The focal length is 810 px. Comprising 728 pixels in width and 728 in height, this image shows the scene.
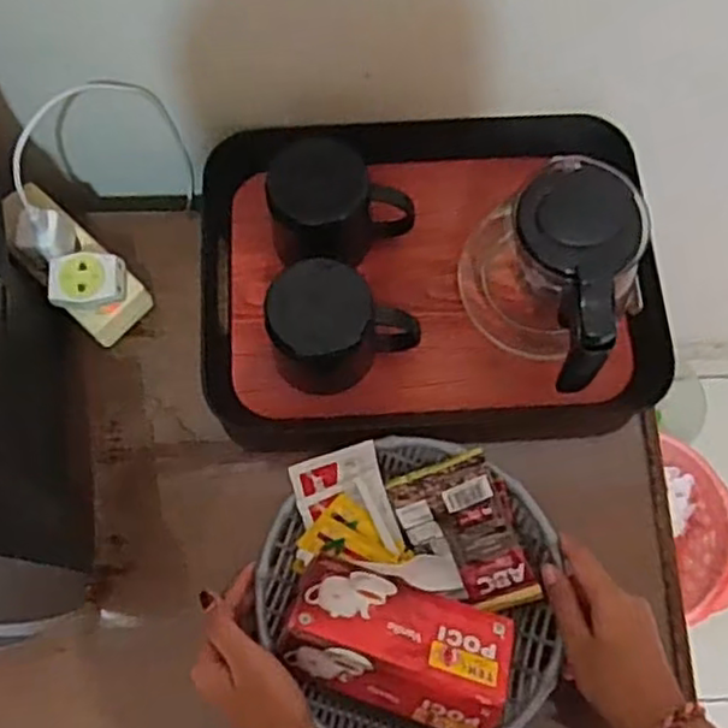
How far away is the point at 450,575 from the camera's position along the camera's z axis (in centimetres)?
58.1

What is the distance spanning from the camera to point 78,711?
0.598 meters

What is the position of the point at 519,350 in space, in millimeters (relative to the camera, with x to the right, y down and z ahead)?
(120, -11, 633)

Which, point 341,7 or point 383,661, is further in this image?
point 341,7

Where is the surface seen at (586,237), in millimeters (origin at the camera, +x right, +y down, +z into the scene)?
(155, -88, 564)

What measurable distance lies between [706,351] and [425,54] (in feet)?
2.927

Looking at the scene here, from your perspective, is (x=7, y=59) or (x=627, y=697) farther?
(x=7, y=59)

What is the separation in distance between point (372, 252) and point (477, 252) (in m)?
0.084

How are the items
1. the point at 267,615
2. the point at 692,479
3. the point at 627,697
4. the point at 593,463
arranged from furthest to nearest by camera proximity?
the point at 692,479 → the point at 593,463 → the point at 267,615 → the point at 627,697

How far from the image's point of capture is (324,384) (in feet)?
2.055

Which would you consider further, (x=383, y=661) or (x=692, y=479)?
(x=692, y=479)

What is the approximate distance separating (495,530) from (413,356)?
0.514ft

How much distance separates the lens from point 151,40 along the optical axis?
60.3 centimetres

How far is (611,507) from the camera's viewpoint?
63.1 cm

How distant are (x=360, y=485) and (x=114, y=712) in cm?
25.5

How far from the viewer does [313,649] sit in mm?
527

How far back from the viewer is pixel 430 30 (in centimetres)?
59.7

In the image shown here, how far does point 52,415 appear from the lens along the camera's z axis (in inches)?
24.23

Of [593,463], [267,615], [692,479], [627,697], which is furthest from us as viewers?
[692,479]

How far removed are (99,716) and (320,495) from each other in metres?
0.235

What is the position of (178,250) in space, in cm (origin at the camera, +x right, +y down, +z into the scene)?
(-16.1, -9.8, 69.3)

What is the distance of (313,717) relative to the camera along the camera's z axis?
544 millimetres
